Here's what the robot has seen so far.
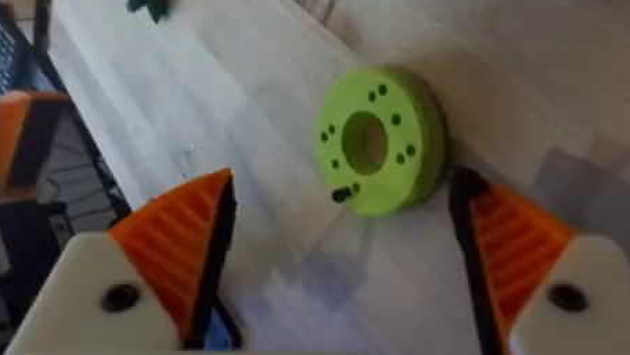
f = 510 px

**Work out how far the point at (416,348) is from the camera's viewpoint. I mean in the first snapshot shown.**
30.9cm.

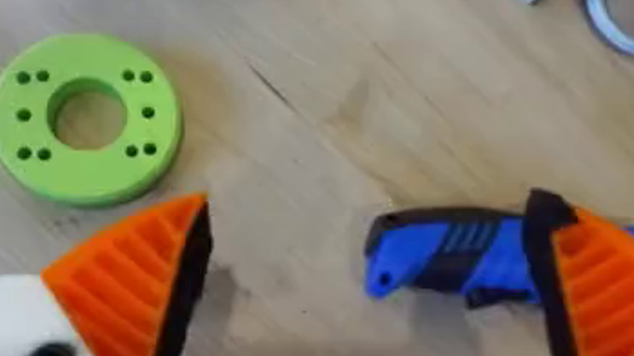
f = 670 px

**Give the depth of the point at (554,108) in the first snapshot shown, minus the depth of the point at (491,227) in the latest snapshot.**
-11.7cm.

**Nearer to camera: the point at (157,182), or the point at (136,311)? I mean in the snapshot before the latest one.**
The point at (136,311).

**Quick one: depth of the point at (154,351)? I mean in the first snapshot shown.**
13.0cm.

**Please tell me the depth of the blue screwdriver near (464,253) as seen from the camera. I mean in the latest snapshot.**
34.1cm.

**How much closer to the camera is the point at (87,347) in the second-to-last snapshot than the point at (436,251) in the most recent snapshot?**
20.5cm.

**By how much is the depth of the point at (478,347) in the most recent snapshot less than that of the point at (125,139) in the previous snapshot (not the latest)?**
25.5cm.

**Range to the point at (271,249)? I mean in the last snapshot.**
35.7cm.

